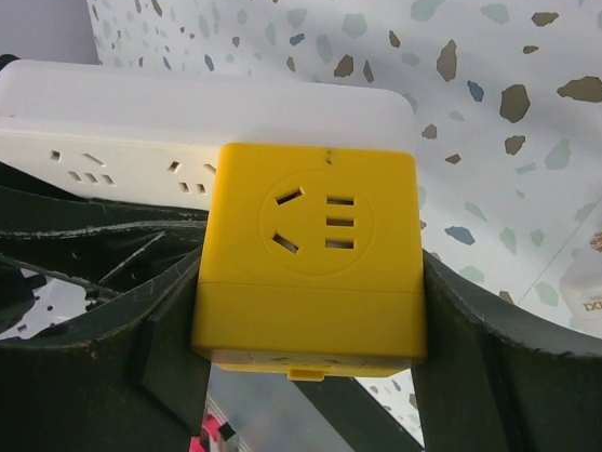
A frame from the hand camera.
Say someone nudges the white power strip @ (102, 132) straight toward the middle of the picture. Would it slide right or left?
right
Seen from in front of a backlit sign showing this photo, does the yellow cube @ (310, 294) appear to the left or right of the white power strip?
right
